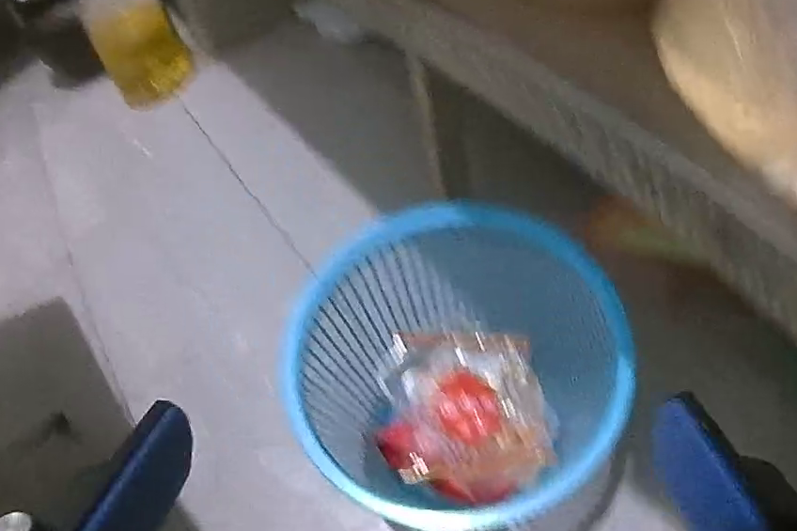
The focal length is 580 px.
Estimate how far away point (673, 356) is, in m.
0.590
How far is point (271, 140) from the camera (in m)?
0.900
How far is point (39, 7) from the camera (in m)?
0.897
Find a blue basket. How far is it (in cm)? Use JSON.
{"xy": [448, 263], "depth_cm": 48.9}
